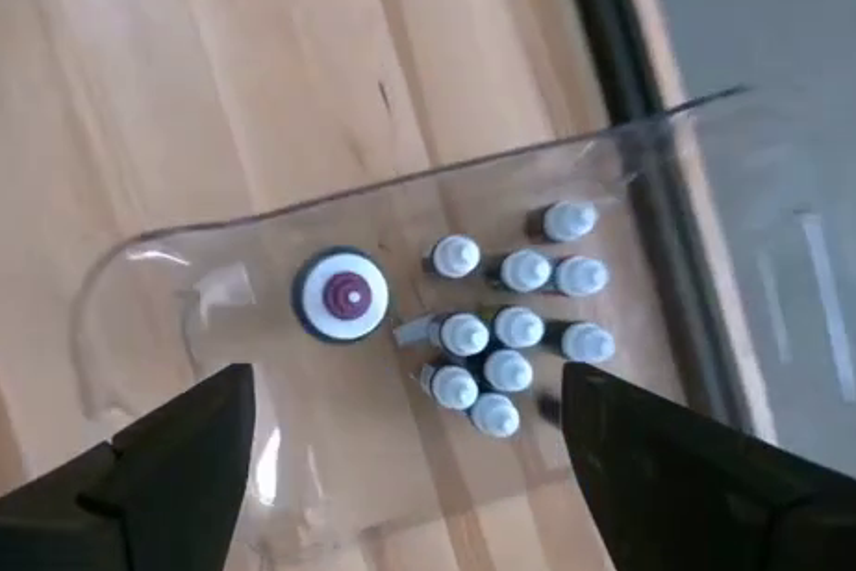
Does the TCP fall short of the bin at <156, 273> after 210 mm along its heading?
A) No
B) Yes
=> A)
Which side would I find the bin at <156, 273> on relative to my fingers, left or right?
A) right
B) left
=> B)
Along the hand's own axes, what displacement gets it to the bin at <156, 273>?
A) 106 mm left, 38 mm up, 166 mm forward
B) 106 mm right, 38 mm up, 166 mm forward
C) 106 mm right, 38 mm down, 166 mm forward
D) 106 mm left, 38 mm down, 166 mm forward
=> D)
